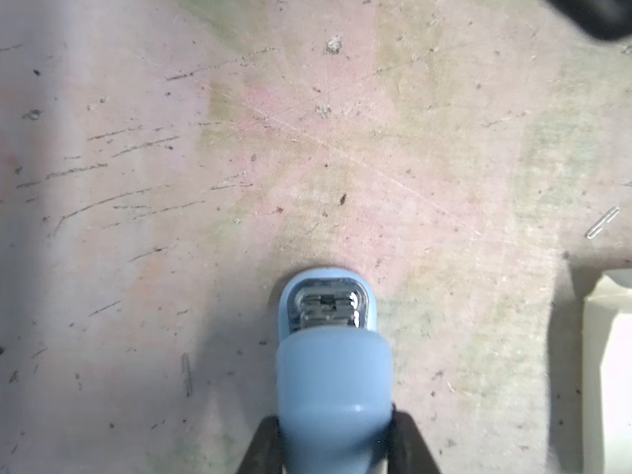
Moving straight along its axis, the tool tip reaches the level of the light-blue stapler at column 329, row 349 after 0.7 centimetres.
